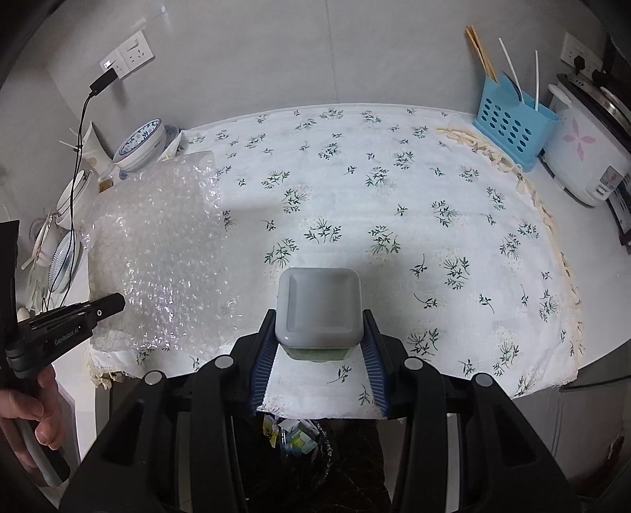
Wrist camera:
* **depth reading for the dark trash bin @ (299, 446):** 48.6cm
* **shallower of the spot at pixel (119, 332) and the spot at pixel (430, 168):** the spot at pixel (119, 332)
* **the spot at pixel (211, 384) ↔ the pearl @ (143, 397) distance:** no pearl visible
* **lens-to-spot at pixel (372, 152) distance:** 36.9cm
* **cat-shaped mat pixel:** no cat-shaped mat visible
